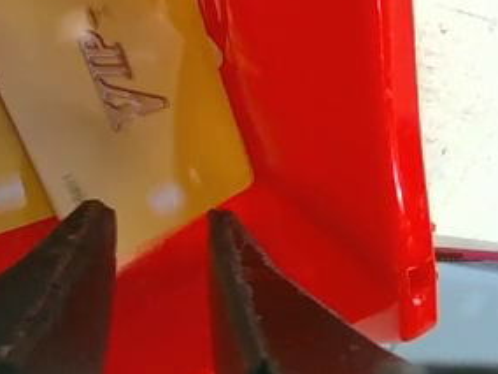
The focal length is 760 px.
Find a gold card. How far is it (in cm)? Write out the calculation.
Location: (81, 11)
Opposite edges: (18, 130), (209, 46)
Span in the image = √((209 - 18)² + (130 - 46)²) = 209 px
Physical span ≈ 5.4 cm
Distance from the camera = focal length × physical span / span in the image = 760 × 5.4 / 209 = 19.6 cm
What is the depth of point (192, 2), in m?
0.194
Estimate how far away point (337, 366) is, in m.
0.073
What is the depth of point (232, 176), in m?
0.214
